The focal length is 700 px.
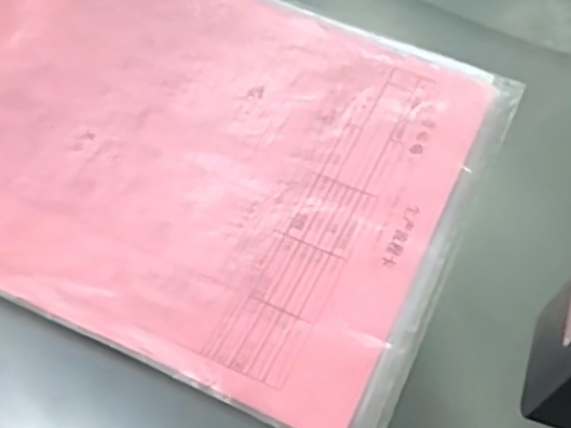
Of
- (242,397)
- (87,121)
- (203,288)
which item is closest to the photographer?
(242,397)

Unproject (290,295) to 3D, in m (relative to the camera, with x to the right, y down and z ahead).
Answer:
(0.002, 0.036, 0.299)

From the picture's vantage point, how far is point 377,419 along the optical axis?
0.882 ft

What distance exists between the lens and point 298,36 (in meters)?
0.385

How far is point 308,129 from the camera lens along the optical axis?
353mm

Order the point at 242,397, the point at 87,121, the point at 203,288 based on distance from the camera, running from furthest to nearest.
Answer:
the point at 87,121, the point at 203,288, the point at 242,397

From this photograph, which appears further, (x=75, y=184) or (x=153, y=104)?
(x=153, y=104)

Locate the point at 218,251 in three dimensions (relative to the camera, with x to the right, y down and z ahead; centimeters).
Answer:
(-3.0, 1.7, 31.1)

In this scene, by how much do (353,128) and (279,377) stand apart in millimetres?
139

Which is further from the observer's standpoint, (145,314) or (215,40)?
(215,40)

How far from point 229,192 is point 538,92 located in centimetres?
17.9

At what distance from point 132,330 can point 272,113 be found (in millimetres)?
137

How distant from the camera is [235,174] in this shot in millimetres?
335

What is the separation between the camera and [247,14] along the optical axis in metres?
0.398

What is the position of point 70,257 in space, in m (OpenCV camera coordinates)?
(-0.092, 0.019, 0.300)

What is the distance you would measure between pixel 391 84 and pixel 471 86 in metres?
0.042

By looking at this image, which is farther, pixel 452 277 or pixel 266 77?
pixel 266 77

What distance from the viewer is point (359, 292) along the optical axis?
300 millimetres

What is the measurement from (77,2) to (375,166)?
189mm

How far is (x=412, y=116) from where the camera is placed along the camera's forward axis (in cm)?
36.2

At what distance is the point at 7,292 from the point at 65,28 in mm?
162

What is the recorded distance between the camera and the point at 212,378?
26.9 cm

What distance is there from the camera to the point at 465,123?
355 millimetres
